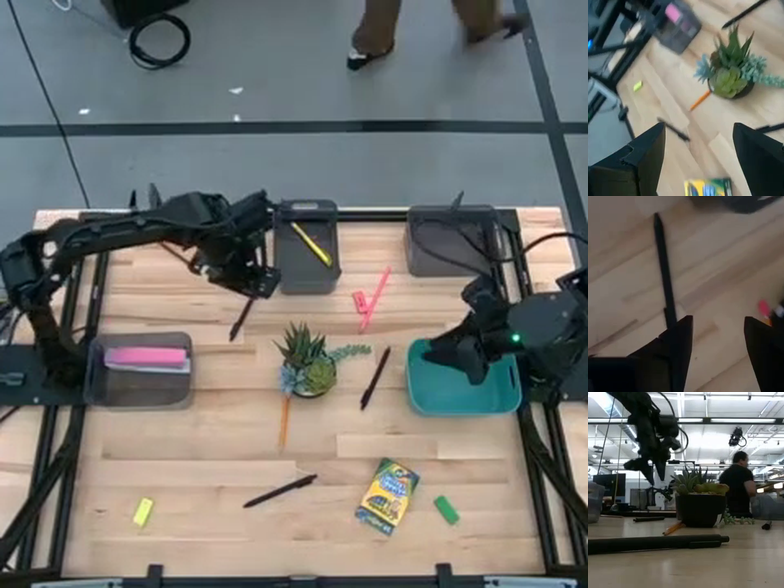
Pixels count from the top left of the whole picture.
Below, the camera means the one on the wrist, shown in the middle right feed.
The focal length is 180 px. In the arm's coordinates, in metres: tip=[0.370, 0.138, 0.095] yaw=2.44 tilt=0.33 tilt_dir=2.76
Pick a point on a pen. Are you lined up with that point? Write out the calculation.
Pen: pixel (663, 277)
Where the gripper would land: (686, 290)
Gap right in the picture ≈ -0.025 m
Gap up in the picture ≈ 0.017 m
Picture right, in the arm's axes = (cos(yaw), sin(yaw)) = (cos(2.44), sin(2.44)) = (-0.764, 0.645)
Picture up, in the arm's axes = (-sin(yaw), cos(yaw)) = (-0.645, -0.764)
Move = gap right × picture right + gap up × picture up = -0.025 × (-0.764, 0.645) + 0.017 × (-0.645, -0.764) = (0.008, -0.029) m
Target = tip + move = (0.370, 0.138) + (0.008, -0.029) = (0.378, 0.109) m
Distance to move = √(0.008² + (-0.029)²) = 0.030 m
Lined up (within 0.02 m)? 0.030 ≥ 0.02, so no
